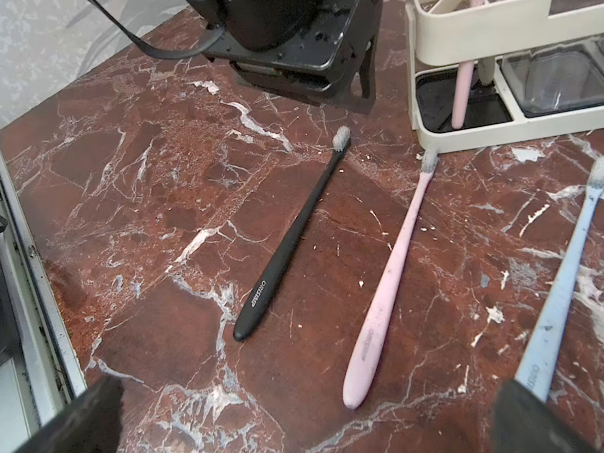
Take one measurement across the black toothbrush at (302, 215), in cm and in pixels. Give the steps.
Actual size ≈ 18.2 cm
Opposite edges: (236, 340), (349, 130)
Size in pixels = √((349 − 236)² + (340 − 130)²) = 238 px
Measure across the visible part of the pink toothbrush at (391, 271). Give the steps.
Actual size ≈ 17.8 cm
Opposite edges: (349, 407), (430, 149)
Size in pixels = √((430 − 349)² + (407 − 149)²) = 270 px
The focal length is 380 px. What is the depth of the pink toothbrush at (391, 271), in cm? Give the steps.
Distance = focal length × actual size ÷ size in pixels = 380 × 17.8 ÷ 270 = 25.1 cm
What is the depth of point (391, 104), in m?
0.36
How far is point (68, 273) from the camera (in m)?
0.33
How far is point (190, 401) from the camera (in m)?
0.24
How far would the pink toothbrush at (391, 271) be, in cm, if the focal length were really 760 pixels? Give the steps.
Distance = focal length × actual size ÷ size in pixels = 760 × 17.8 ÷ 270 = 50.1 cm
